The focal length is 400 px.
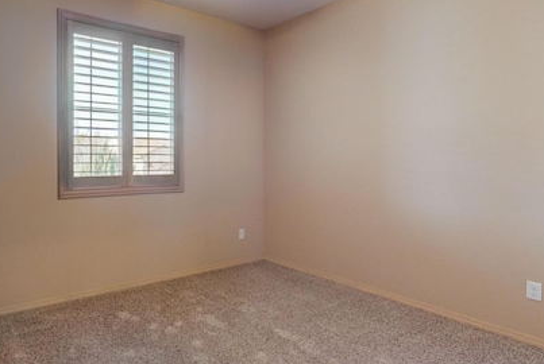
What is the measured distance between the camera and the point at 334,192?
3.71 m

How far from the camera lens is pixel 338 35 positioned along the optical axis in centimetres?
355

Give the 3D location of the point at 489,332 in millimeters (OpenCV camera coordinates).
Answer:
(1387, 960, 2747)

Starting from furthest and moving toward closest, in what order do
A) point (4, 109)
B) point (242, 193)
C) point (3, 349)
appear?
point (242, 193)
point (4, 109)
point (3, 349)

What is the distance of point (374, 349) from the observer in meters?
2.43

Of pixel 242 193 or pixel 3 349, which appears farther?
pixel 242 193

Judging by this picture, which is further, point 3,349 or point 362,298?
point 362,298

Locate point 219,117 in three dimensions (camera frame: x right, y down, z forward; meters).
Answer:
(-0.54, -0.65, 3.93)

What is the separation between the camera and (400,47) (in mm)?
3156

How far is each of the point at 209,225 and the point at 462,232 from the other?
2198 mm

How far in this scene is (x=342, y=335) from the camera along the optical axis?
2.61 meters

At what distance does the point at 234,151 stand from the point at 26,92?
1981mm

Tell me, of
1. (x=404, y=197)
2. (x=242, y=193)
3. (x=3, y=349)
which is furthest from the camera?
(x=242, y=193)

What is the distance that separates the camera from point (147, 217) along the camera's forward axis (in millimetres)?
3465

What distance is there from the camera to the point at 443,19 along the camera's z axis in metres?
2.90

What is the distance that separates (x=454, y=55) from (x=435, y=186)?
3.11 ft

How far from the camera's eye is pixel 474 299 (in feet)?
9.41

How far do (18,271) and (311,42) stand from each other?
10.4 feet

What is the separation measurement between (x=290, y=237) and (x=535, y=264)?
210 cm

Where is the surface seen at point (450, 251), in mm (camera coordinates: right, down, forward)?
(1255, 485, 2974)

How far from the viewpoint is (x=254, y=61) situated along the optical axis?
4.20m

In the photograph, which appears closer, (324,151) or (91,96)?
(91,96)

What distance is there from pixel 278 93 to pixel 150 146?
148 centimetres
